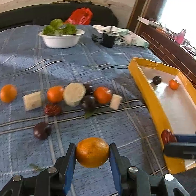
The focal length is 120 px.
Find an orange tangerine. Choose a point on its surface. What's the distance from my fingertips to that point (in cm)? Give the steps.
Where the fingertips would meet: pixel (92, 146), depth ≈ 13.1 cm
Orange tangerine: pixel (92, 152), depth ≈ 10.5 cm
Forward = object depth − fingertip depth = 10.5 − 13.1 = -2.6 cm
Right of the fingertips ≈ 0.0 cm
Down from the fingertips ≈ -0.2 cm
Total distance = √(forward² + right² + down²) = √((-2.6)² + 0.0² + (-0.2)²) = 2.6 cm
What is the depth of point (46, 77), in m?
0.26
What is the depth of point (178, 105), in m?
0.28
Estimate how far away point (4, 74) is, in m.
0.24
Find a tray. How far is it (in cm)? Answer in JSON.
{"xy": [155, 109], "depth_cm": 22.1}
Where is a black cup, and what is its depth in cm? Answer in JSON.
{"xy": [108, 39], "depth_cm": 39.3}
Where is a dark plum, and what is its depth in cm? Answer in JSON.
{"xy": [157, 80], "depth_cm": 29.7}
